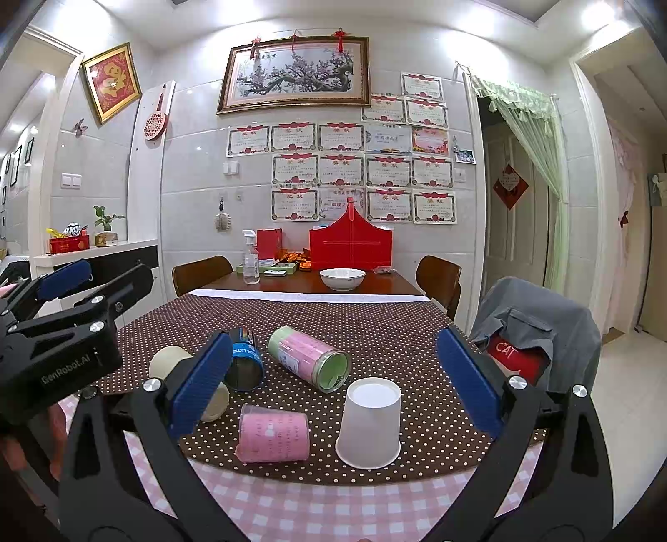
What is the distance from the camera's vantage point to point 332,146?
4.638ft

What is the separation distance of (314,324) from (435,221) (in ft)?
3.722

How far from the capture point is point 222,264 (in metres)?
1.237

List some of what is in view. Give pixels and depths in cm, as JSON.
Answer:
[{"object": "desk", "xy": [375, 317], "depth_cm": 65.2}, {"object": "white paper cup", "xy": [369, 423], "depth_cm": 20.0}, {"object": "green-and-pink cup", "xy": [309, 359], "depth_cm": 34.7}, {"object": "blue-banded can", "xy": [244, 361], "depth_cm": 33.6}, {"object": "pink cup", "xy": [273, 434], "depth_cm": 20.1}]

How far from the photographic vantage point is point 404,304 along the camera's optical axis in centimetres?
75.4

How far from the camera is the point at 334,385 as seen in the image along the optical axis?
358mm

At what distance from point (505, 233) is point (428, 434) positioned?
239.0cm

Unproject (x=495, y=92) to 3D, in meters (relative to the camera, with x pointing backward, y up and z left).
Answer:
(-1.285, 1.185, -1.149)

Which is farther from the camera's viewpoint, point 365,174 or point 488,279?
point 488,279

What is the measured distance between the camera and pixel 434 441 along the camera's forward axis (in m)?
0.231

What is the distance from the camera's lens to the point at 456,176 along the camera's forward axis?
1415 millimetres

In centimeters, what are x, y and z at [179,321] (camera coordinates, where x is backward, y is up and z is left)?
(-56.3, -16.3, 39.8)

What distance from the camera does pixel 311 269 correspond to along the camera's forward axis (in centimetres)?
130.9

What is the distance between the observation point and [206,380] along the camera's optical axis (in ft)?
0.265

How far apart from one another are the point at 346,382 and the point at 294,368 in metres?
0.085

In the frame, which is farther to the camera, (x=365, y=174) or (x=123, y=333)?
(x=365, y=174)

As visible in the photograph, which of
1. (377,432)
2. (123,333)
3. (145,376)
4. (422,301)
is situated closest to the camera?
(377,432)

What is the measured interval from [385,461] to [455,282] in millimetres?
838
